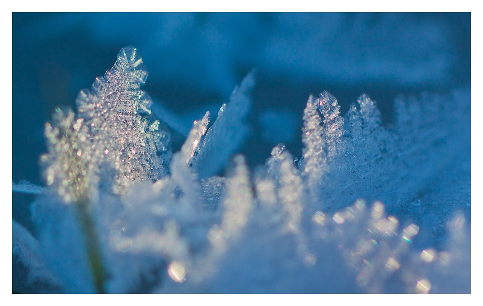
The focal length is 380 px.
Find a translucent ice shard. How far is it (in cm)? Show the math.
Position in the image: (123, 123)
Edge pixels: (119, 52), (136, 180)
Size in pixels = √((136 - 119)² + (180 - 52)²) = 129 px
True size ≈ 1.4 cm
Depth = focal length · true size / size in pixels = 380 · 1.4 / 129 = 4.1 cm
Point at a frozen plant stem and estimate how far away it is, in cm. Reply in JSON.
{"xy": [92, 244], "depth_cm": 3.6}
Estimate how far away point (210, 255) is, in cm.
3.4
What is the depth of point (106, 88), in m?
0.040
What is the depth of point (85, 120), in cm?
3.9
